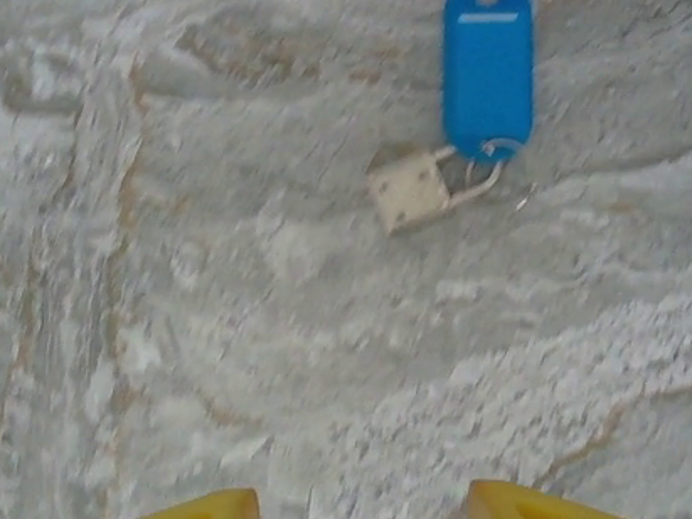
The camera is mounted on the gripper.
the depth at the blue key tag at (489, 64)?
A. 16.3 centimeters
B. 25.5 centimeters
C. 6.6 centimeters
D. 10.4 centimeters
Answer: A
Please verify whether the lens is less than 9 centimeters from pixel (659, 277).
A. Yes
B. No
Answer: B
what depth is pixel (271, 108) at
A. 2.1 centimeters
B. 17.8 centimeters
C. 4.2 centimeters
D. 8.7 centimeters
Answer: B
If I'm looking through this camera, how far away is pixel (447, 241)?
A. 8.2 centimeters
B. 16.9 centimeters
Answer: B
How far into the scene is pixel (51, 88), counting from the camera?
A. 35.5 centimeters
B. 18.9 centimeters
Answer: B
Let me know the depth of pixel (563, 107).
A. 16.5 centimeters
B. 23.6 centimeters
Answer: A
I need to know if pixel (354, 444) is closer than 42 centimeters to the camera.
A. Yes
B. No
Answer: A
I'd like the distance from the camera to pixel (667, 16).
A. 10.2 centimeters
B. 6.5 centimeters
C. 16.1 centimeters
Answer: C
